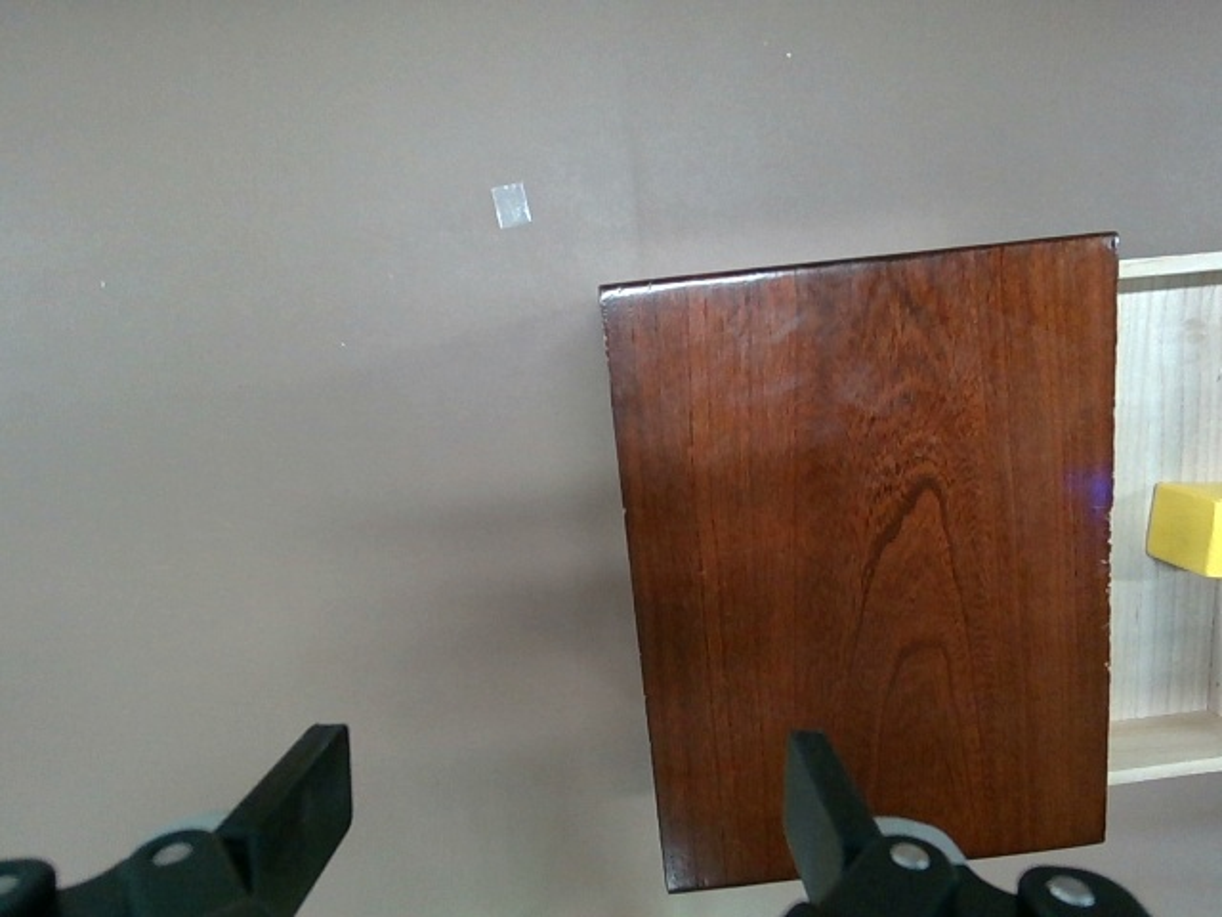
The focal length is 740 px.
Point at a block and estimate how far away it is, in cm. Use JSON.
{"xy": [1188, 530], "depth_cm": 45.6}
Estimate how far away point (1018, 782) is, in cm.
41.4
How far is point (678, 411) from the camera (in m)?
0.368
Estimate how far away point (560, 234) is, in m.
0.550
